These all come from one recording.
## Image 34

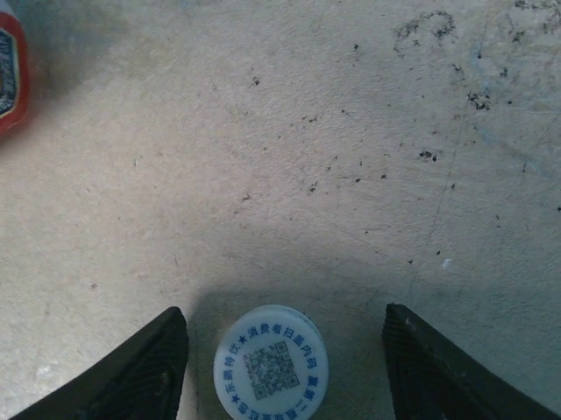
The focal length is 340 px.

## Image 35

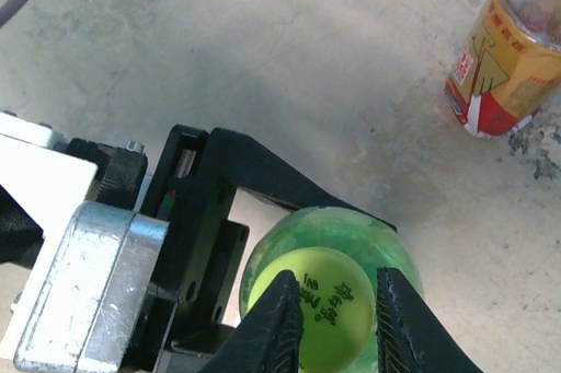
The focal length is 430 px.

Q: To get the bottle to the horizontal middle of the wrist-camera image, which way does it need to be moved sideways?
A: left
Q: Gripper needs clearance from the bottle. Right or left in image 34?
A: right
